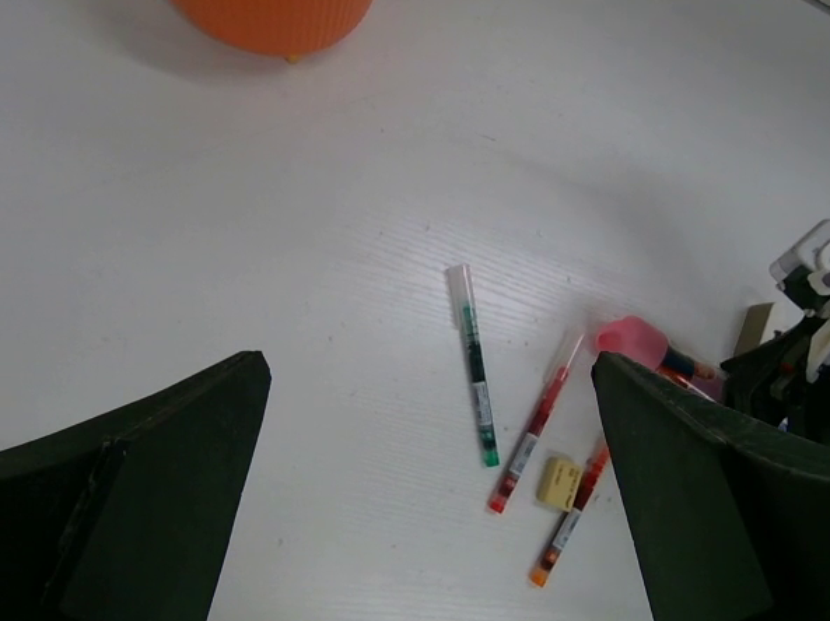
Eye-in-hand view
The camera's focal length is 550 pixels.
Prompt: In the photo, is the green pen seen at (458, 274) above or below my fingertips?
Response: In the photo, the green pen seen at (458, 274) is above the fingertips.

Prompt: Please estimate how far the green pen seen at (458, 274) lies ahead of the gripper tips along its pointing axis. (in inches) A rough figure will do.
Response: Looks like 7 in.

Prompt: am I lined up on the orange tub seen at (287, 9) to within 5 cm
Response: no

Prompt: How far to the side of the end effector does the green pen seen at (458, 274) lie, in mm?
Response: About 11 mm to the right, I think.

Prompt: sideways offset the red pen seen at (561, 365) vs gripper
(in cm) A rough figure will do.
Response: 9 cm to the right, roughly.

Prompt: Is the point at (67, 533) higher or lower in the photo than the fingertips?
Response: The point at (67, 533) is lower in the photo.

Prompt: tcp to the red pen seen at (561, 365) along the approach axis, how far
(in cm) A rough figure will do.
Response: It's 14 cm.

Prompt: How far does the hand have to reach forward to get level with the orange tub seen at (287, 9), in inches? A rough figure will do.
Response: The orange tub seen at (287, 9) is 9 in ahead.

